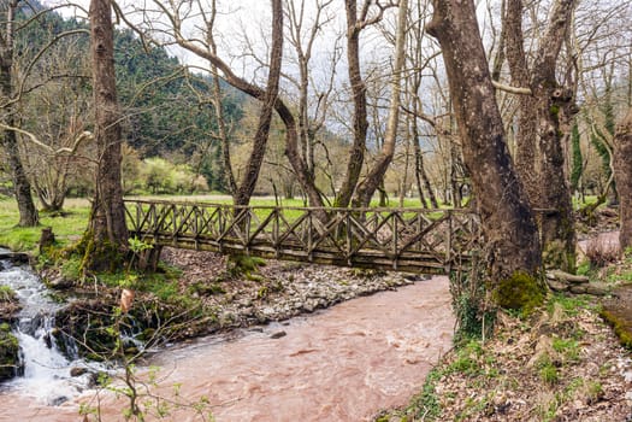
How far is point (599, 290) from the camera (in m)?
6.045
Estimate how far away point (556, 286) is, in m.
6.199
